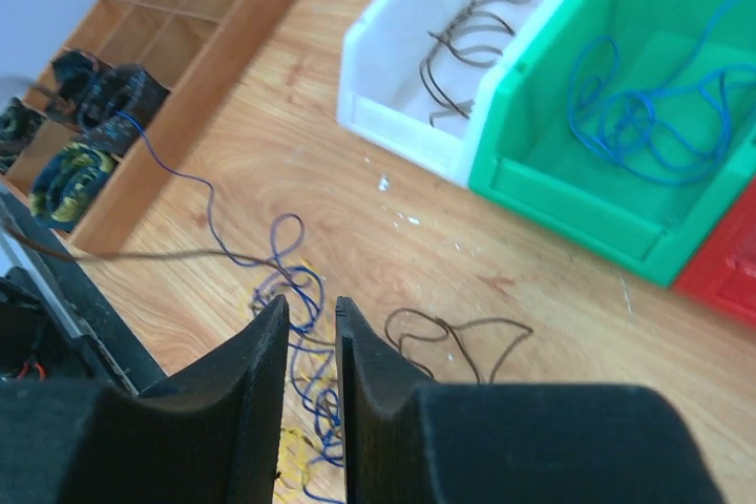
From the camera's view, the white plastic bin at x=368, y=93 is located, with respect to the hand, on the right.
With the camera unmoved, the horizontal direction the red bin at x=730, y=277 must move in to be centred is left.
The vertical direction in the picture that takes the red bin at x=730, y=277 to the white plastic bin at x=368, y=93 is up.
Relative to the red bin at x=730, y=277, the white plastic bin at x=368, y=93 in camera depth is farther.
